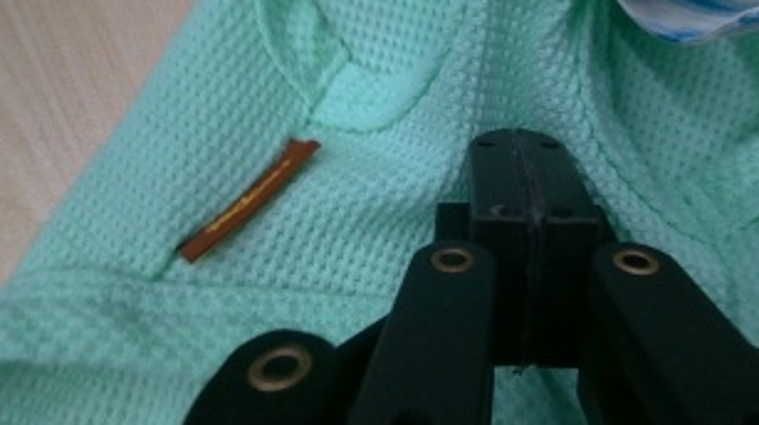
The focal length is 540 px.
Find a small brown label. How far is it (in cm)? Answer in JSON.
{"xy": [245, 198], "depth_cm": 9.9}
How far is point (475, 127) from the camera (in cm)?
10.0
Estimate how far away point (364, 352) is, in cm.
6.5
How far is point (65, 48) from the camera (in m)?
0.139
